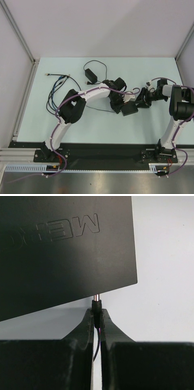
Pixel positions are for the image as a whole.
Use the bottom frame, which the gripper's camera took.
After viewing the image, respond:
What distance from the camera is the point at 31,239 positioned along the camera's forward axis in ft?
0.32

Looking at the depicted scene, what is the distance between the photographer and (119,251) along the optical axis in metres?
0.11

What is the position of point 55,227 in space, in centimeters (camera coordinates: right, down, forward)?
(-2.6, -4.1, 9.8)

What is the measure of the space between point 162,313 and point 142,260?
0.234ft

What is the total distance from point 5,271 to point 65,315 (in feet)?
0.22

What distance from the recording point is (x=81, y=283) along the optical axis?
11.5 centimetres

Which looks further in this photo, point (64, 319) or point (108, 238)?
point (64, 319)

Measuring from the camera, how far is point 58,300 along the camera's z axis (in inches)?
4.52

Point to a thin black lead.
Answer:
(98, 342)

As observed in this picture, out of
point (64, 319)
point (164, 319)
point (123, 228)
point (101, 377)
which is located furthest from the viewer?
point (164, 319)

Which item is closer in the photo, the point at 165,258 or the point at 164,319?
the point at 165,258

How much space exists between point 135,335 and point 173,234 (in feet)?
0.37

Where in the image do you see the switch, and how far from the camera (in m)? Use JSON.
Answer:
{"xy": [49, 256], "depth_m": 0.103}

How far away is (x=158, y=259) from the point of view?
6.03 inches

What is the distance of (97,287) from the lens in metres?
0.12

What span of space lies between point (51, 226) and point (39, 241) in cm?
1.2

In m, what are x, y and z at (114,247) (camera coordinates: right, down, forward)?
(0.012, -0.033, 0.112)

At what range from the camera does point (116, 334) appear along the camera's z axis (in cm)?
8.7

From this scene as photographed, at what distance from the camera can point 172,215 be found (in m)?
0.14
